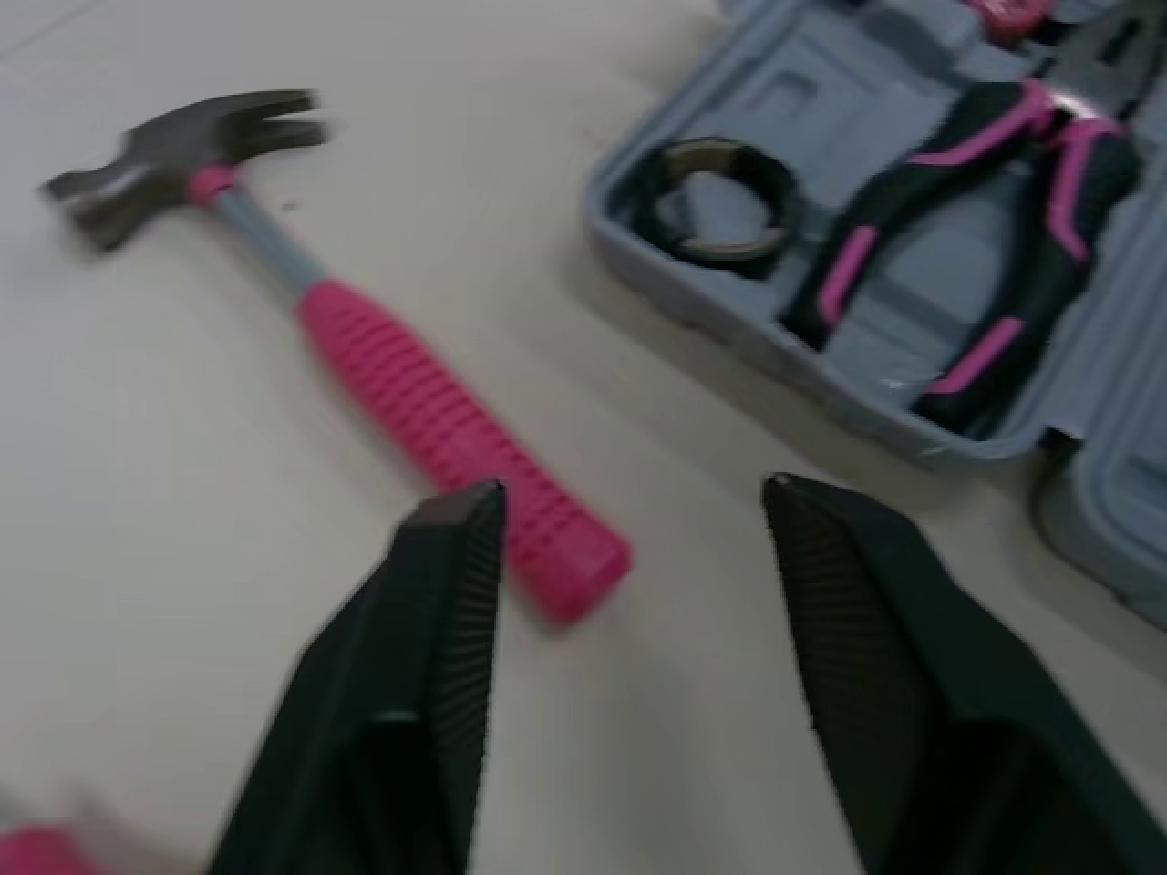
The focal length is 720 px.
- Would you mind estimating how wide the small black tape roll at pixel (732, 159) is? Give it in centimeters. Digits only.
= 4.5
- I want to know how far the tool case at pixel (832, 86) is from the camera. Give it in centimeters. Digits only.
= 20.6
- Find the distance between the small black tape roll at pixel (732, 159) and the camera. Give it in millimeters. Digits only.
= 194
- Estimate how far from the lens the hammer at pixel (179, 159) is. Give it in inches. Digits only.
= 8.1
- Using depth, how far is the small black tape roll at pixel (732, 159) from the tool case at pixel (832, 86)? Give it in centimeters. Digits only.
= 4.4
